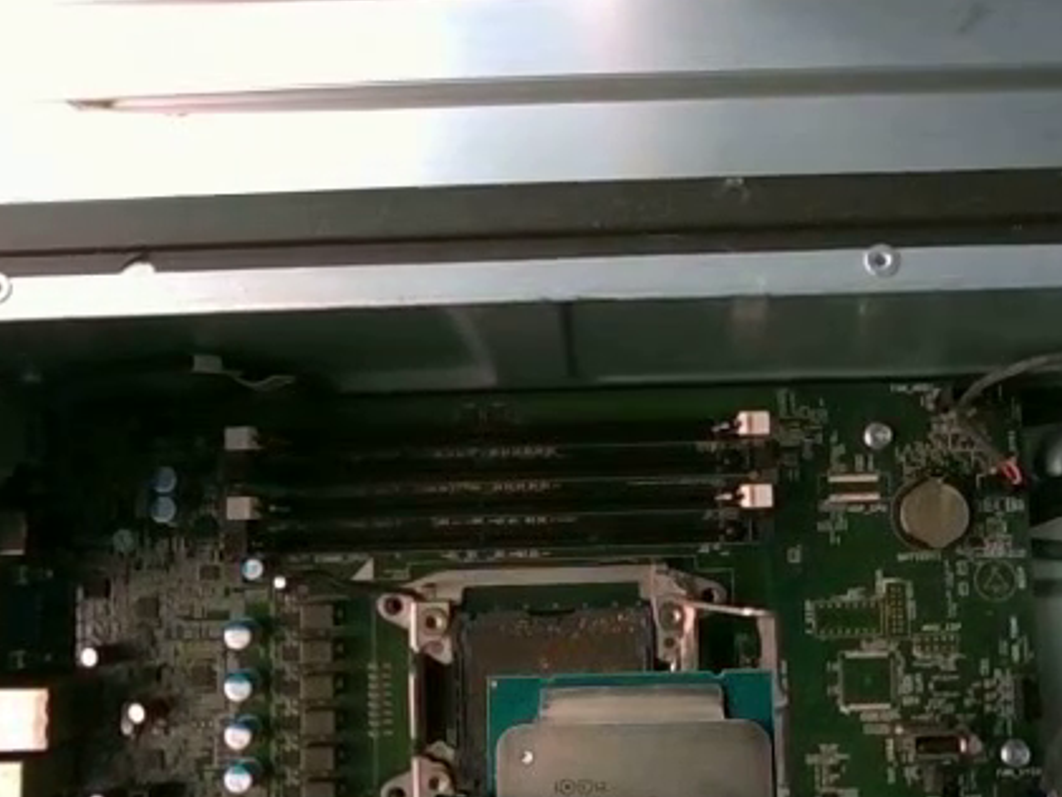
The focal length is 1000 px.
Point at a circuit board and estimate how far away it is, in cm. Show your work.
Position in the image: (861, 525)
Opposite edges: (77, 638), (1032, 666)
Span in the image = √((1032 − 77)² + (666 − 638)²) = 955 px
Real span ≈ 28.6 cm
Distance = focal length × real span ÷ span in the image = 1000 × 28.6 ÷ 955 = 29.9 cm
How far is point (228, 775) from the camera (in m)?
0.29
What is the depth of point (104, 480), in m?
0.30
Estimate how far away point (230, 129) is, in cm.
32.5
